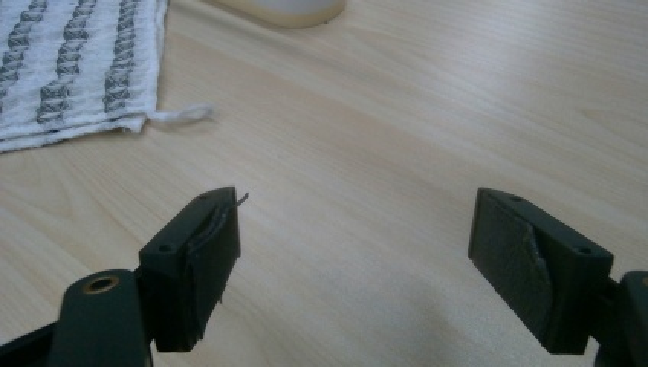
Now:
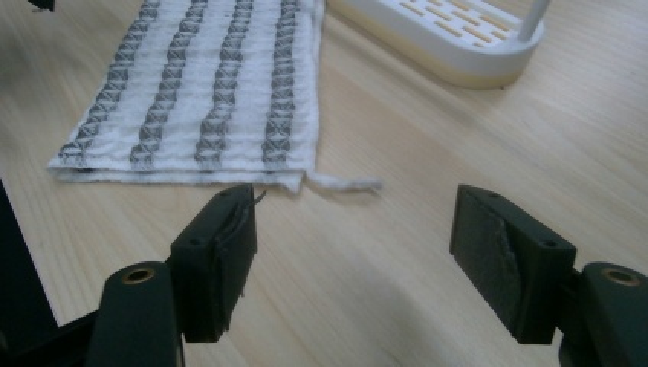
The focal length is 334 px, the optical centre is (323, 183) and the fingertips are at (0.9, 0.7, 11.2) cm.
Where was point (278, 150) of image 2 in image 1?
[118, 100]
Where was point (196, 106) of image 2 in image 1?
[38, 80]
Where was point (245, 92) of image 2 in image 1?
[88, 61]
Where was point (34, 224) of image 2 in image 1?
out of view
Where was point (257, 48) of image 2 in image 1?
[102, 25]
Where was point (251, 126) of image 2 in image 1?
[92, 85]
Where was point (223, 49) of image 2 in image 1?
[67, 30]
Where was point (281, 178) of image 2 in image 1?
[123, 122]
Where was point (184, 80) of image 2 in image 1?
[26, 61]
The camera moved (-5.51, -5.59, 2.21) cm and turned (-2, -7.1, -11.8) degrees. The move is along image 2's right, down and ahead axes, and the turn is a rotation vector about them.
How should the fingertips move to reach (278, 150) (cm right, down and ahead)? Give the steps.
In image 1: (118, 100)
Lens distortion: small
With the camera's turn undone = (118, 100) rotated by (2, 7.1, 11.8) degrees = (190, 59)
Disparity in y = 59 − 150 = -91 px
Pixels from centre = 59 − 183 = -124 px
Depth = (focal length × move down − pixels from centre × move ahead) / disparity = (334 × (-5.59) − (-124) × 2.21) / (-91) = (-1867.06 − (-274.04)) / (-91) = -1593.02 / (-91) = 17.5 cm
Right of the camera = (x − centre x) × depth / focal length = (278 − 323) × 17.5 / 334 = -2.4 cm
Down from the camera = (y − centre y) × depth / focal length = (150 − 183) × 17.5 / 334 = -1.7 cm
Offset = (right, down, depth) − fingertips = (-2.4, -1.7, 17.5) − (0.9, 0.7, 11.2) = (-3.3, -2.4, 6.3) cm
Between the fingers? no
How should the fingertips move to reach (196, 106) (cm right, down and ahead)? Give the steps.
In image 1: (38, 80)
Lens distortion: small
With the camera's turn undone = (38, 80) rotated by (2, 7.1, 11.8) degrees = (125, 28)
Disparity in y = 28 − 106 = -78 px
Pixels from centre = 28 − 183 = -155 px
Depth = (focal length × move down − pixels from centre × move ahead) / disparity = (334 × (-5.59) − (-155) × 2.21) / (-78) = (-1867.06 − (-342.55)) / (-78) = -1524.51 / (-78) = 19.5 cm
Right of the camera = (x − centre x) × depth / focal length = (196 − 323) × 19.5 / 334 = -7.4 cm
Down from the camera = (y − centre y) × depth / focal length = (106 − 183) × 19.5 / 334 = -4.5 cm
Offset = (right, down, depth) − fingertips = (-7.4, -4.5, 19.5) − (0.9, 0.7, 11.2) = (-8.3, -5.2, 8.3) cm
Between the fingers? no
